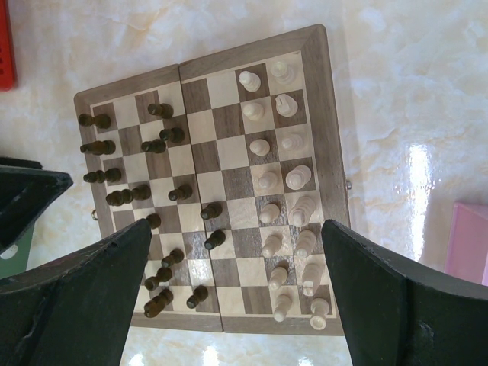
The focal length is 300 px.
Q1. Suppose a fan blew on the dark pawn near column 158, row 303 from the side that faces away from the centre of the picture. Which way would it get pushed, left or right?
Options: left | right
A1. right

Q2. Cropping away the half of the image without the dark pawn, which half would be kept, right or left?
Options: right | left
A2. left

